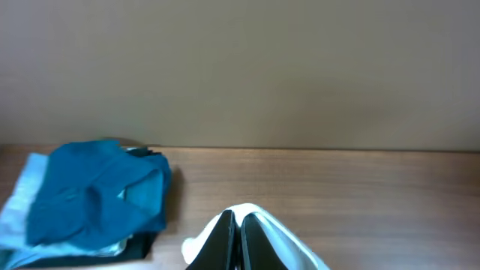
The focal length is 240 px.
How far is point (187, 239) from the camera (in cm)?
52.6
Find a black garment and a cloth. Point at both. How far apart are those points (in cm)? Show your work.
Black garment: pixel (140, 242), depth: about 49.4 cm
Cloth: pixel (92, 169), depth: about 51.1 cm
Gap in the image plane: about 18.2 cm
Depth gap = 51.1 - 49.4 = 1.7 cm
Straight-line distance = sqrt(gap in the image plane^2 + depth gap^2) = sqrt(18.2^2 + 1.7^2) = 18.3 cm
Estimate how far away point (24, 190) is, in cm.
52.9
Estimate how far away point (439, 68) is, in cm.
41.9
